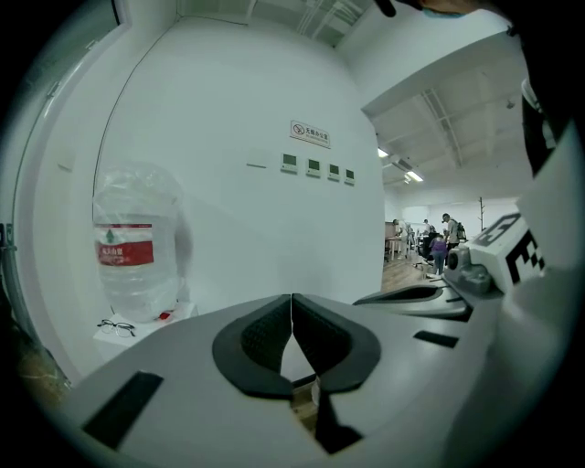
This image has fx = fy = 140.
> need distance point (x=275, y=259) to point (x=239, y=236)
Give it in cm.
17.7 cm
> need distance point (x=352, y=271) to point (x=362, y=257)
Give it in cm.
11.4 cm
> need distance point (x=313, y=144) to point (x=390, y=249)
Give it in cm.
521.2 cm
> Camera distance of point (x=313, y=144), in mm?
640 mm
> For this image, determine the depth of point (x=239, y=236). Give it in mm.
520 mm
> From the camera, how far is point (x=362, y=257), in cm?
80.0 cm
